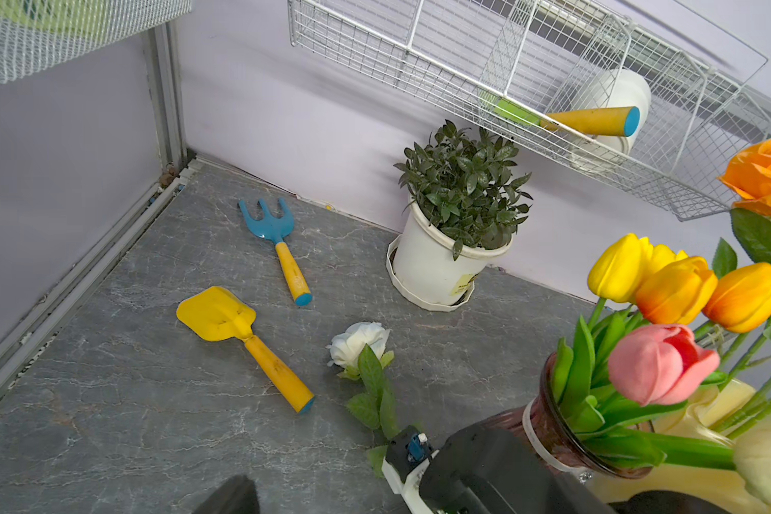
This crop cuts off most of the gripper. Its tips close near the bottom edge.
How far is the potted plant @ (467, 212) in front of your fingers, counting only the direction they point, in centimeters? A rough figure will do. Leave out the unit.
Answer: 41
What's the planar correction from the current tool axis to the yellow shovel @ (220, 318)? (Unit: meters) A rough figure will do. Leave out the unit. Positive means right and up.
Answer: (-0.21, -0.12)
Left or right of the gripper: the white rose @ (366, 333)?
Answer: left
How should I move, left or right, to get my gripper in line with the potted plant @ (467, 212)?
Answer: right
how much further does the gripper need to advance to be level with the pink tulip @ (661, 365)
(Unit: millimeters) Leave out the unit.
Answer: 69
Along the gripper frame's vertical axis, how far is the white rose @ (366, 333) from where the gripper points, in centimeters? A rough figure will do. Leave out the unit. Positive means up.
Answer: -14
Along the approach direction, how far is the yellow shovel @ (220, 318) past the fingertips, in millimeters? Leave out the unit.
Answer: 290
